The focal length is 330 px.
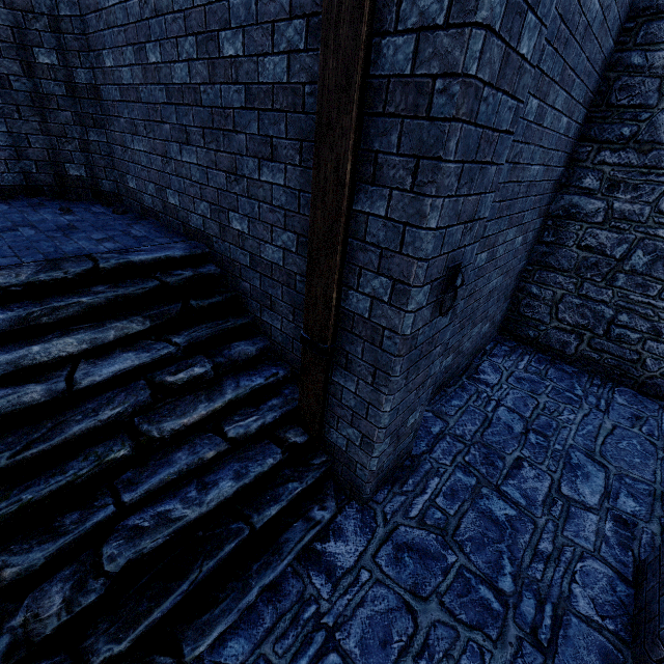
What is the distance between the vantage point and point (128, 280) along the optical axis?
3.57 metres

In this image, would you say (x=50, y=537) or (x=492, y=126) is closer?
(x=492, y=126)

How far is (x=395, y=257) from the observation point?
2213mm

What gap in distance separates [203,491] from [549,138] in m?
5.38

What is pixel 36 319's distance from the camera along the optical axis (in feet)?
9.58

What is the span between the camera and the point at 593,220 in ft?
17.6

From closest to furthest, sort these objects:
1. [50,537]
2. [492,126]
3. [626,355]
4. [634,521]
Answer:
[492,126], [50,537], [634,521], [626,355]

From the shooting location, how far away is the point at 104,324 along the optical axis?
3.17 meters

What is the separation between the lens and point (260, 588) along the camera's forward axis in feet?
8.61

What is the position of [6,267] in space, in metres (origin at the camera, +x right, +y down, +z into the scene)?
(-3.04, -0.61, 3.10)

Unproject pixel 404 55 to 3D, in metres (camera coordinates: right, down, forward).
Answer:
(0.39, -1.49, 1.78)

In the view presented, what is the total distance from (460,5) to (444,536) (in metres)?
3.94

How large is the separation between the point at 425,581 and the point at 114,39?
6894mm

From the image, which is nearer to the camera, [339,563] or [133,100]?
[339,563]

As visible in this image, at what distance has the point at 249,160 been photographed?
3.17 m

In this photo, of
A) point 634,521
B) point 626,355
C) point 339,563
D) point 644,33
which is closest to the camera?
point 339,563

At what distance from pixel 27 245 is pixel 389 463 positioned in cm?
453

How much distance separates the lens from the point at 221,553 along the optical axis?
2.62 meters

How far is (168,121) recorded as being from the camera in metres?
3.90

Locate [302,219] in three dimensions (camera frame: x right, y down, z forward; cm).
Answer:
(-26, -100, 295)

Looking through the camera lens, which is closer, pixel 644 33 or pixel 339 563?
pixel 339 563

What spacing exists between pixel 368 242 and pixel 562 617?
3453 millimetres

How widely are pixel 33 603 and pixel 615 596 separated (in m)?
4.51
